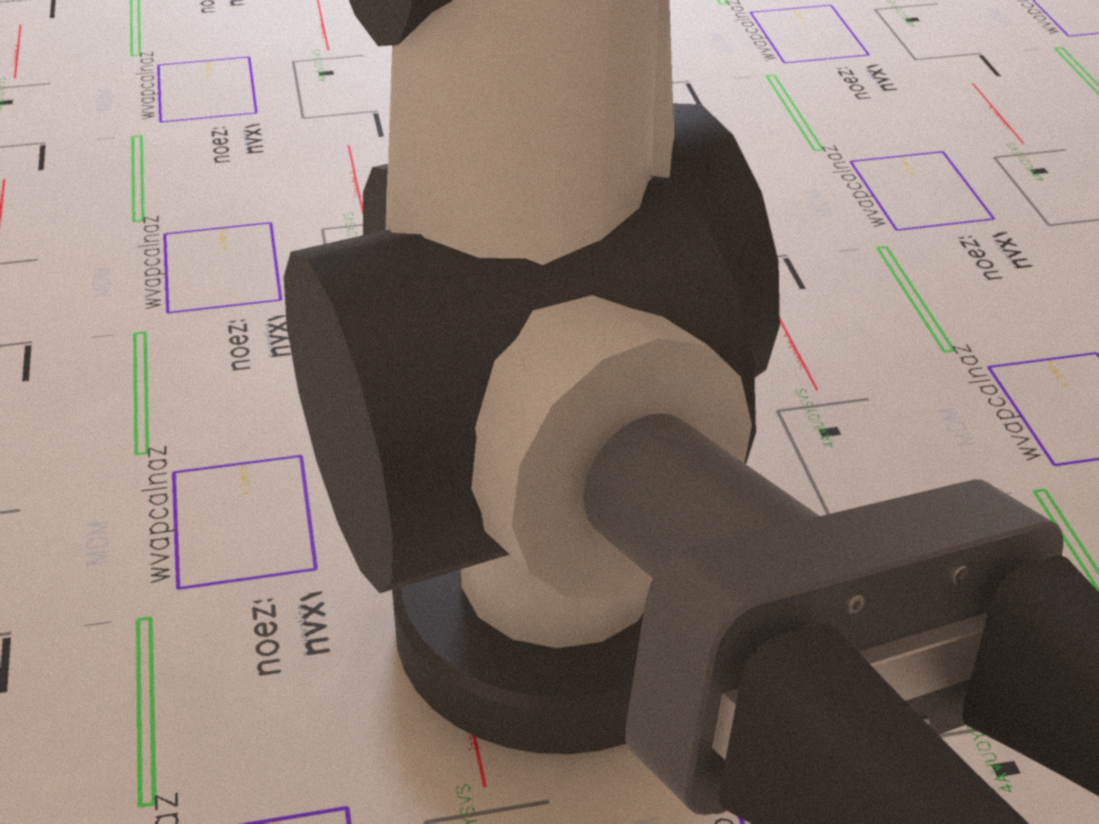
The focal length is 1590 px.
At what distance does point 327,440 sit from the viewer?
0.51m

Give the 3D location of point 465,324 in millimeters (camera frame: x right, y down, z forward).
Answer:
(-24, -25, 454)

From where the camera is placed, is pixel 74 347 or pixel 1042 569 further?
pixel 74 347

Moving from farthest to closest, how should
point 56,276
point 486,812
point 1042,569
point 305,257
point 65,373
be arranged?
1. point 56,276
2. point 65,373
3. point 486,812
4. point 305,257
5. point 1042,569

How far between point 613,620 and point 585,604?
0.062 feet

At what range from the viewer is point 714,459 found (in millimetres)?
426

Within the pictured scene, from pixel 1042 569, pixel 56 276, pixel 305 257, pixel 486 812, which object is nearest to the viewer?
pixel 1042 569

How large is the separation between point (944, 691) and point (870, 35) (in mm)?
824

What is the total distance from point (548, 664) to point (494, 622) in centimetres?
3.0

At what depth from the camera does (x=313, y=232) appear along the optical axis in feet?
3.08

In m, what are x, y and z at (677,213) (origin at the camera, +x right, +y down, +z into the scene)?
(0.039, -0.061, 0.487)

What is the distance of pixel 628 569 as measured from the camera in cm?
47.4

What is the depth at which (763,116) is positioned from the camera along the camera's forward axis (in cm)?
104.8

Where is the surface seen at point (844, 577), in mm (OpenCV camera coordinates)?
(67, 37, 358)

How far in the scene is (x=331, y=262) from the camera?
46.6 cm

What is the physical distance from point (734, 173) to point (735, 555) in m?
0.22

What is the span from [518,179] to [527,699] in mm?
242

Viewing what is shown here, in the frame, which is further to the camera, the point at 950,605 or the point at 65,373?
the point at 65,373

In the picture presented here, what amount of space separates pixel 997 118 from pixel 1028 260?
165 millimetres

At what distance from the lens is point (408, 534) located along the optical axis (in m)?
0.46

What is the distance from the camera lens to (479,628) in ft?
2.14

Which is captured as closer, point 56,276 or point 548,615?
point 548,615

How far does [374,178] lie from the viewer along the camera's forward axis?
1.837 ft
